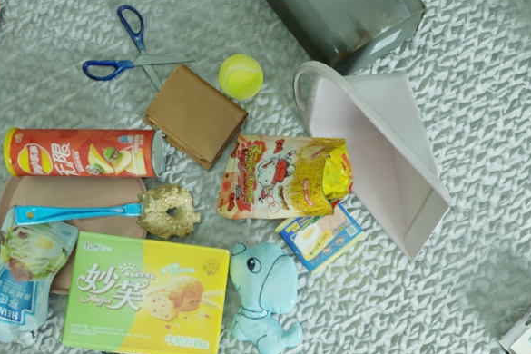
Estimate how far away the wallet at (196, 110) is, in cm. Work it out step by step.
Edge pixels: (158, 90), (229, 142)
Physical size across the line of sight ≈ 12.9 cm
Size in pixels = sqrt((229 - 158)^2 + (142 - 90)^2) = 88 px
Focal length ≈ 830 px
Distance = focal length * physical size / size in pixels = 830 * 12.9 / 88 = 121.7 cm
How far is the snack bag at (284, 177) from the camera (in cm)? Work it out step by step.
Edge pixels: (223, 175), (352, 180)
Physical size across the line of sight ≈ 18.1 cm
Size in pixels = sqrt((352 - 223)^2 + (180 - 175)^2) = 129 px
Distance = focal length * physical size / size in pixels = 830 * 18.1 / 129 = 116.5 cm
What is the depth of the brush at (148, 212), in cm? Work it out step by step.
Edge pixels: (2, 232), (193, 206)
Physical size across the line of sight ≈ 26.8 cm
Size in pixels = sqrt((193 - 2)^2 + (232 - 206)^2) = 193 px
Distance = focal length * physical size / size in pixels = 830 * 26.8 / 193 = 115.3 cm
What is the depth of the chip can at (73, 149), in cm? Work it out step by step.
Edge pixels: (3, 152), (164, 153)
Physical size across the line of sight ≈ 23.0 cm
Size in pixels = sqrt((164 - 3)^2 + (153 - 152)^2) = 161 px
Distance = focal length * physical size / size in pixels = 830 * 23.0 / 161 = 118.6 cm
